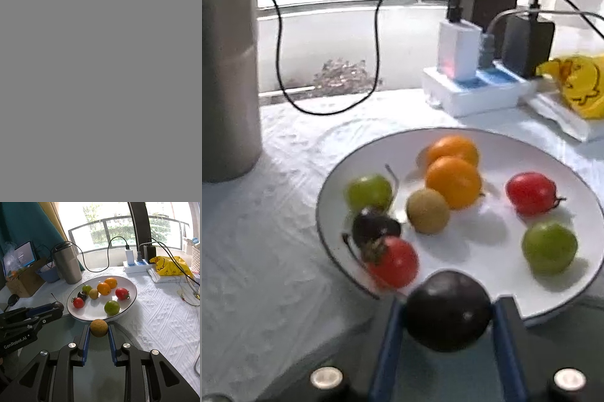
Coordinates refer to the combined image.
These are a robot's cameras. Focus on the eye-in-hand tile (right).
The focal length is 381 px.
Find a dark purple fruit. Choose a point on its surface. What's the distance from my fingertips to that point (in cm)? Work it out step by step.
Where the fingertips would meet: at (443, 312), depth: about 13.1 cm
Dark purple fruit: at (447, 319), depth: about 11.2 cm
Forward = object depth - fingertip depth = 11.2 - 13.1 = -1.9 cm
Right of the fingertips: about 0.1 cm
Down from the fingertips: about -0.3 cm
Distance = sqrt(forward^2 + right^2 + down^2) = sqrt((-1.9)^2 + 0.1^2 + (-0.3)^2) = 1.9 cm
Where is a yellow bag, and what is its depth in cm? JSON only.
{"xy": [595, 86], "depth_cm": 33.8}
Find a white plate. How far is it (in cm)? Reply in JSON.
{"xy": [589, 210], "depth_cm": 23.6}
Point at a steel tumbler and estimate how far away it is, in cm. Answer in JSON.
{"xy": [202, 61], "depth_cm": 19.6}
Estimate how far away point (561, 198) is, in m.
0.252
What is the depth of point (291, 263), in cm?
21.4
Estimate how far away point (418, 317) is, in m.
0.114
